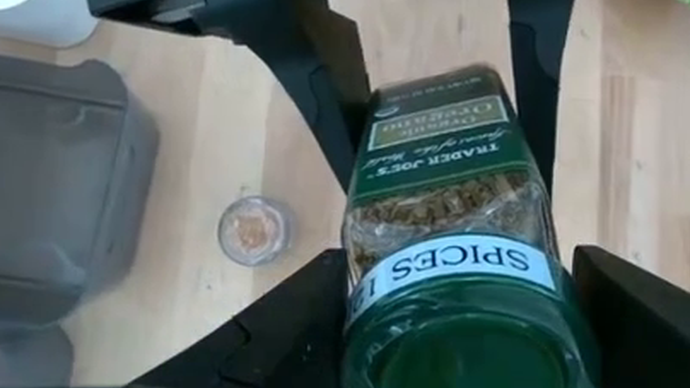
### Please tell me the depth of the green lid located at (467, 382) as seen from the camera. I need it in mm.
86 mm

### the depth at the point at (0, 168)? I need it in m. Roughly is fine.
0.37 m

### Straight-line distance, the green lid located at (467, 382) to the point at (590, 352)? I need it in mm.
20 mm

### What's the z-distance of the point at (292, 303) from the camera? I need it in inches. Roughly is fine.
3 in

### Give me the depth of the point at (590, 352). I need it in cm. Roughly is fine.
8 cm

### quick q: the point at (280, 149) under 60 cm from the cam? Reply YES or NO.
YES

